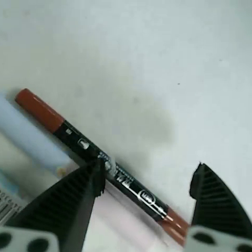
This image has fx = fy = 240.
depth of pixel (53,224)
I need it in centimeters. 8.2 cm
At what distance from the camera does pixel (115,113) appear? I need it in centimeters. 15.3 cm
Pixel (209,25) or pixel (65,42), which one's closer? Pixel (65,42)
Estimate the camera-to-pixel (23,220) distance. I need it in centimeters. 8.1 cm
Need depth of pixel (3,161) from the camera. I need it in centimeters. 12.9 cm
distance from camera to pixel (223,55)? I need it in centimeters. 18.8 cm
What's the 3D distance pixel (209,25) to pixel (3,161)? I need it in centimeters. 17.2 cm
